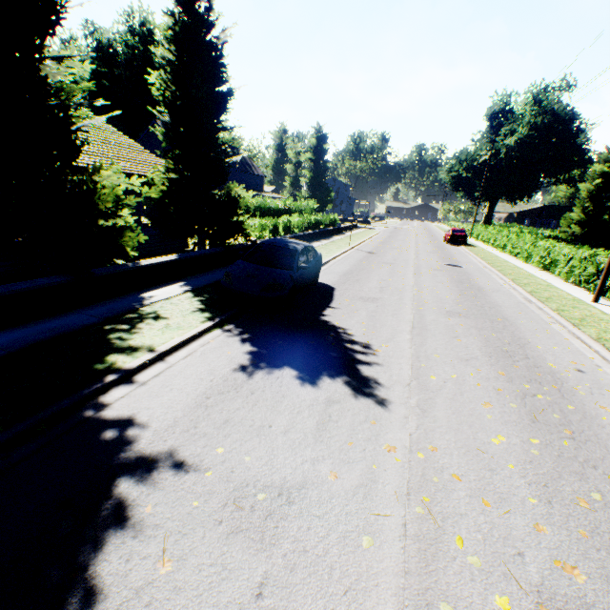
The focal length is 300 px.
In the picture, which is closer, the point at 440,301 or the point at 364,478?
the point at 364,478

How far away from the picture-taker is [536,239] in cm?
2252

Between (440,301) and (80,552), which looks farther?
(440,301)

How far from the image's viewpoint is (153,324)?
6.73 meters

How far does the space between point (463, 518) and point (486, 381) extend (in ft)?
10.7

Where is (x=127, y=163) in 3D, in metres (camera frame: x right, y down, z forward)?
(-7.43, -5.91, 12.74)

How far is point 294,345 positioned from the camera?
6.54 meters

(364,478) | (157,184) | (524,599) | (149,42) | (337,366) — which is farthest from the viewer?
(149,42)

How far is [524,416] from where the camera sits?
15.8 feet

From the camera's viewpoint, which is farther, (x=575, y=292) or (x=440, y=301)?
(x=575, y=292)

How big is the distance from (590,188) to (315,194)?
37.5 metres

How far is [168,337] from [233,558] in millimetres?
4437

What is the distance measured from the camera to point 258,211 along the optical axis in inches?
1146

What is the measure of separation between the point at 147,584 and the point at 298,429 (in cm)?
215

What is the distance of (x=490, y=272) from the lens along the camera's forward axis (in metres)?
17.6

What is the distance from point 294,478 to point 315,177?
57136 millimetres

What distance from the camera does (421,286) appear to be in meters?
12.7

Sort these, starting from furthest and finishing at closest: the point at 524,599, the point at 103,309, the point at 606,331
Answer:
the point at 606,331, the point at 103,309, the point at 524,599

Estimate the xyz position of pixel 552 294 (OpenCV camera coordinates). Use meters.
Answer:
(10.45, -0.46, 12.88)

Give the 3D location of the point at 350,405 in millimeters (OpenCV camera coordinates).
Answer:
(699, 1552, 4707)

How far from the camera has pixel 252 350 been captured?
6.19m

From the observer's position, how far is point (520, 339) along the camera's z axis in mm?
7914

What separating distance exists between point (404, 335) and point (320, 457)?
457 centimetres
